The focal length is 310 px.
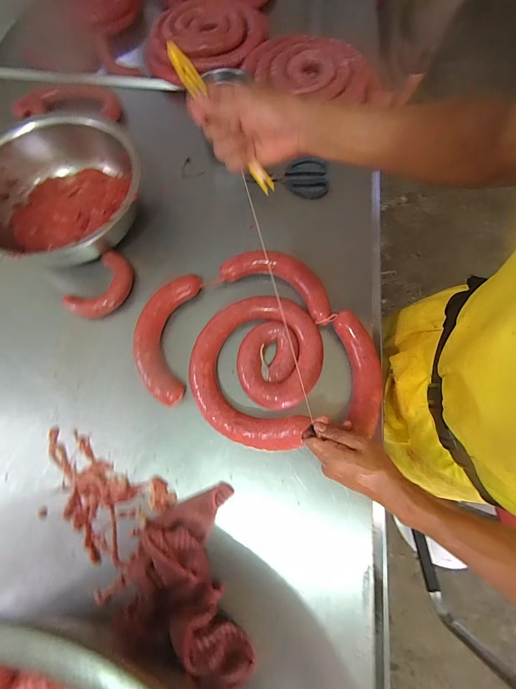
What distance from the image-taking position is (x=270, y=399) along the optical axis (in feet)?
1.72

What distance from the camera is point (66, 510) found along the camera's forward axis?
0.52 m

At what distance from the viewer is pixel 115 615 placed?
444 mm

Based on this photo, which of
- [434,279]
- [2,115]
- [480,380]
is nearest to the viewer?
[480,380]

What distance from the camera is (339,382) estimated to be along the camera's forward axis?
55.8cm

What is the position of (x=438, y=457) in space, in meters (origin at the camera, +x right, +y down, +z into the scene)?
(0.252, 0.154, 0.451)

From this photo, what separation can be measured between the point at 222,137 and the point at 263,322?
1.023 feet

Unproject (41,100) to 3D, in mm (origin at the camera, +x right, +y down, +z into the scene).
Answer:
(-521, -590, 684)

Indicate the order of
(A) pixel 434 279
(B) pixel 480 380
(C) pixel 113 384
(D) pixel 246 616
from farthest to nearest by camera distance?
(A) pixel 434 279 > (C) pixel 113 384 > (D) pixel 246 616 > (B) pixel 480 380

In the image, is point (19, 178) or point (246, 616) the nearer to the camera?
point (246, 616)

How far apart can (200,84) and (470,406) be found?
444 mm

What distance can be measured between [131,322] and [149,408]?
168 millimetres

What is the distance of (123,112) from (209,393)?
2.451 ft

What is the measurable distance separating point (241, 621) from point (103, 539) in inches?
9.13

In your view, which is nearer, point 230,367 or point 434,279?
point 230,367

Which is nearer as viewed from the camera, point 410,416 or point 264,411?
point 410,416

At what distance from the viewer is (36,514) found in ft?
1.71

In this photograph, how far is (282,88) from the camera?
0.67 metres

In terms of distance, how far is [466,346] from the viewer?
1.059 feet

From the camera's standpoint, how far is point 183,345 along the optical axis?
0.56 metres

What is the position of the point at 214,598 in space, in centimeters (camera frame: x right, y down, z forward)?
(-5.9, 34.1, 46.5)

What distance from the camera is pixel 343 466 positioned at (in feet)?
1.30

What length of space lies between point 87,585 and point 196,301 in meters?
0.46
